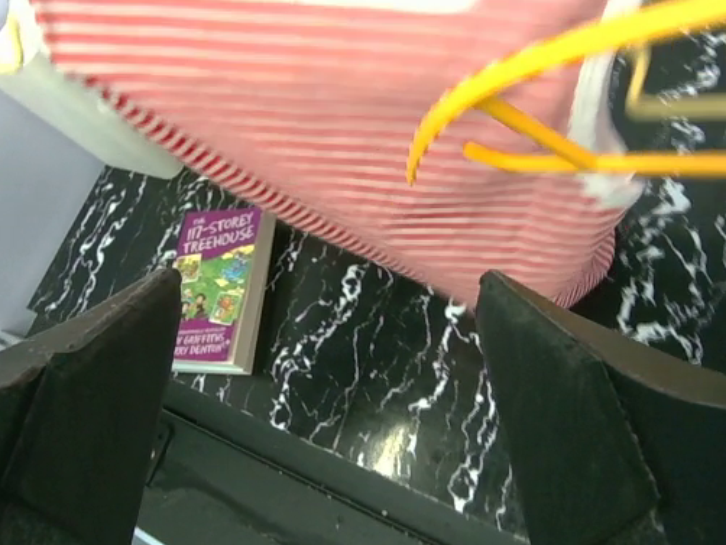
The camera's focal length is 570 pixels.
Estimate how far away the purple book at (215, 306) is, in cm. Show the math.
Real size ≈ 20.4 cm
Endpoints: (206, 371), (229, 209)
Apparent size = sqrt((229 - 206)^2 + (371 - 209)^2) = 164 px
Depth = focal length * real size / apparent size = 570 * 20.4 / 164 = 70.9 cm
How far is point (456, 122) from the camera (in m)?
0.26
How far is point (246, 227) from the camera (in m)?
0.71
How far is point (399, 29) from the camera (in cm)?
25.1
